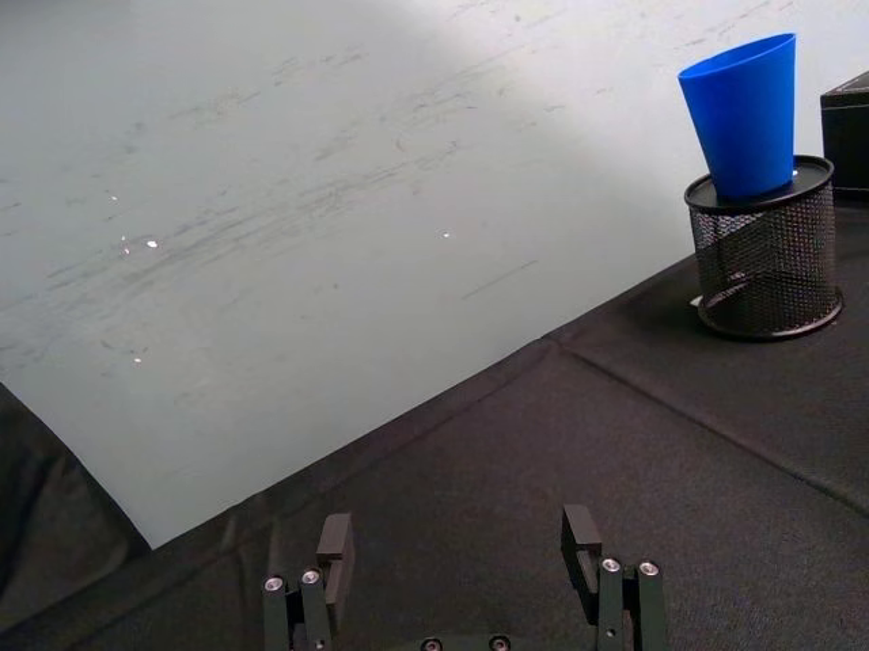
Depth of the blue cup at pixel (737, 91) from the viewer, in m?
0.301
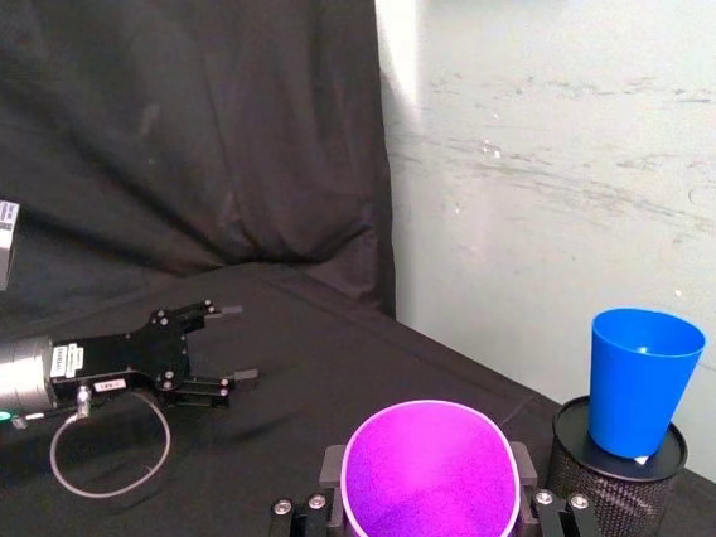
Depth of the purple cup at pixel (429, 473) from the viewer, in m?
0.170
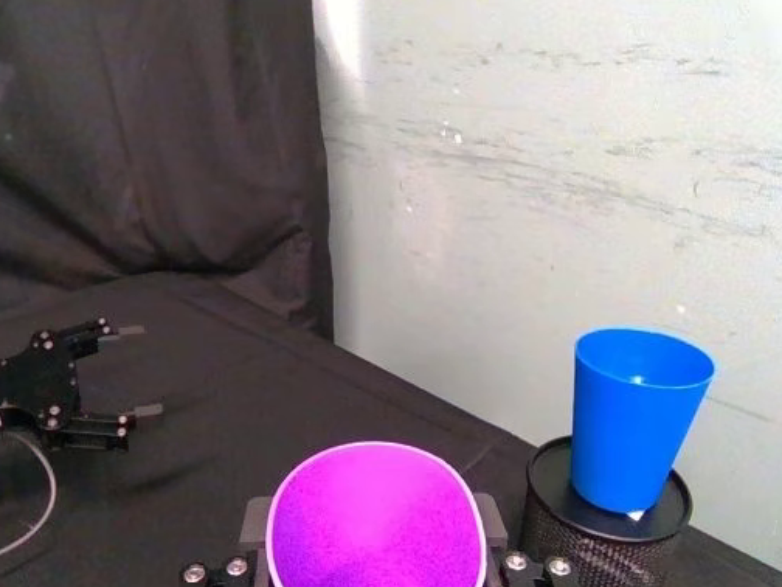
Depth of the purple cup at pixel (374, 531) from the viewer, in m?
0.171
